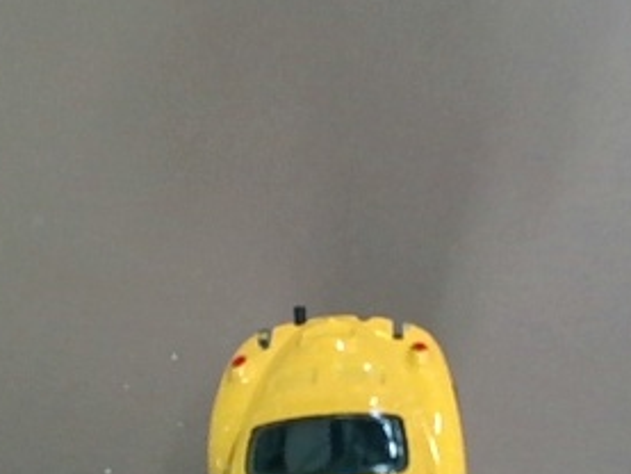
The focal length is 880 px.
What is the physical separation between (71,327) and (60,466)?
0.044 meters

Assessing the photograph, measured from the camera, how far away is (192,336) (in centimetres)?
28.3

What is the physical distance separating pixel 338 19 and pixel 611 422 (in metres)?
0.153

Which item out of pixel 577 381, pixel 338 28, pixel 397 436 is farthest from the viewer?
pixel 338 28

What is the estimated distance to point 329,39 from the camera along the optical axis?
0.284 meters

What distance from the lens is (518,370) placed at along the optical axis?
0.876 ft

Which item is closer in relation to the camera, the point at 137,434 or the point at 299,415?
the point at 299,415

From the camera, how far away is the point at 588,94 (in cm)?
27.0

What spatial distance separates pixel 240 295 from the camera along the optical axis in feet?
0.926

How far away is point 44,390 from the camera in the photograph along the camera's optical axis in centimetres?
28.9

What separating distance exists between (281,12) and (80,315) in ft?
0.380

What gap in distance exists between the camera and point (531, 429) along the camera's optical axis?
265 mm

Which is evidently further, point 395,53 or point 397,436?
point 395,53

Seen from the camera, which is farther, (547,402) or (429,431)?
(547,402)

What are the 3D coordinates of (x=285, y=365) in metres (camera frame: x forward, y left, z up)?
(0.157, 0.005, -0.023)

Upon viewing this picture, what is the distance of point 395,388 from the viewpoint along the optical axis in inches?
5.90

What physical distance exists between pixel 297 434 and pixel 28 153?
185 mm

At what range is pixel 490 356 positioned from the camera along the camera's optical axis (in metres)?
0.269

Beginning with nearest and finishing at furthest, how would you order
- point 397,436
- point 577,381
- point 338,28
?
point 397,436, point 577,381, point 338,28

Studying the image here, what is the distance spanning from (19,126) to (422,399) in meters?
0.196

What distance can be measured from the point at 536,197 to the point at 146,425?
142 mm

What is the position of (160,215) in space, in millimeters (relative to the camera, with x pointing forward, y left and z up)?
(288, 48, 6)

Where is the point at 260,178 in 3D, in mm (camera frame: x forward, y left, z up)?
(284, 17, 18)
